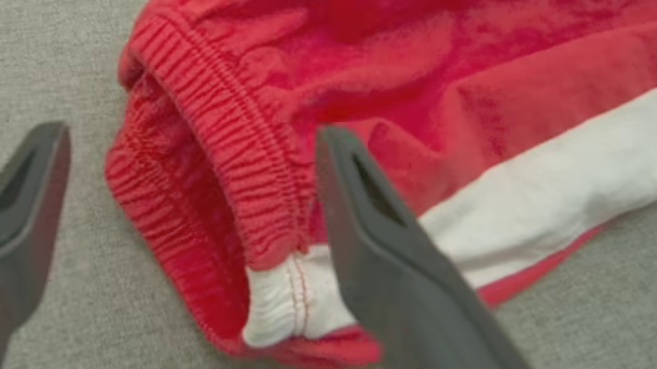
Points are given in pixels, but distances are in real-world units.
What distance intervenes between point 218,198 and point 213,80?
1.22 inches

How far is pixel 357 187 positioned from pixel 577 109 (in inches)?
5.05

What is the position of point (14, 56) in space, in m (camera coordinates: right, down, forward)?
(-0.113, -0.046, 0.201)

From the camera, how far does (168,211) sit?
0.525 feet

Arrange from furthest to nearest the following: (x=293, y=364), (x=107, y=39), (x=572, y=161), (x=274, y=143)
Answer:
(x=107, y=39) → (x=572, y=161) → (x=293, y=364) → (x=274, y=143)

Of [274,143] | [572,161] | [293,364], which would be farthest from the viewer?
[572,161]

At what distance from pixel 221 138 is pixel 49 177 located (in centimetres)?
5.7

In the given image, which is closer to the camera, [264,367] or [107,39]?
[264,367]

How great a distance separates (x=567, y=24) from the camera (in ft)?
0.724

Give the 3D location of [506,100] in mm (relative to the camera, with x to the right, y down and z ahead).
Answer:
(49, -25, 188)

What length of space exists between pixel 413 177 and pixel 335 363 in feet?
0.164

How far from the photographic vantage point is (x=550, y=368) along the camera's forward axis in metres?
0.196

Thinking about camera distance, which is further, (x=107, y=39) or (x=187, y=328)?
(x=107, y=39)

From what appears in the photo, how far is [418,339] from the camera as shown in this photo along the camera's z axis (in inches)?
3.11

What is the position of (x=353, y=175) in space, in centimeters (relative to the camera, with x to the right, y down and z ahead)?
(0.4, -0.2, 9.9)

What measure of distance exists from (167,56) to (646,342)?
16.5 cm

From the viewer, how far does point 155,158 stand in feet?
0.511

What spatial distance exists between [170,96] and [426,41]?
83 millimetres

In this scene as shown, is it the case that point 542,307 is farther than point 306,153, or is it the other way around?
point 542,307

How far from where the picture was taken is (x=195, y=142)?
15.2cm

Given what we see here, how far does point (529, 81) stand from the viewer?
7.60 inches

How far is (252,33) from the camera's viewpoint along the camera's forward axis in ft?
0.488

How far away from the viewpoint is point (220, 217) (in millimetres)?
157
